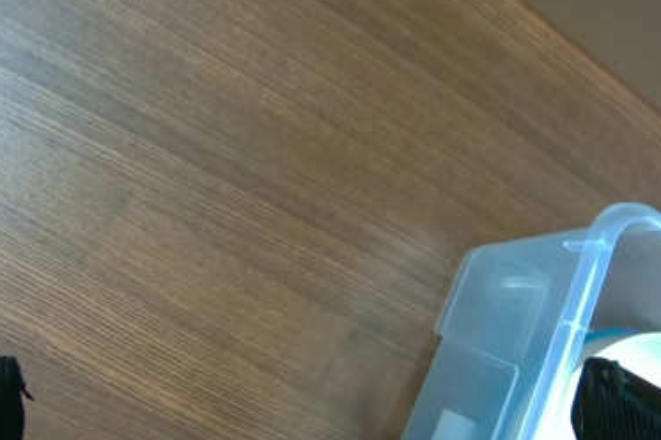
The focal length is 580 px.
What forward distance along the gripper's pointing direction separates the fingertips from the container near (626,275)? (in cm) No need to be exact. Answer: 21 centimetres.
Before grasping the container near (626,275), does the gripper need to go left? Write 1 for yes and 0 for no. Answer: 0
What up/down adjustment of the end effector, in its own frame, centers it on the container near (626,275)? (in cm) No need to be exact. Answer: Down 13 centimetres.
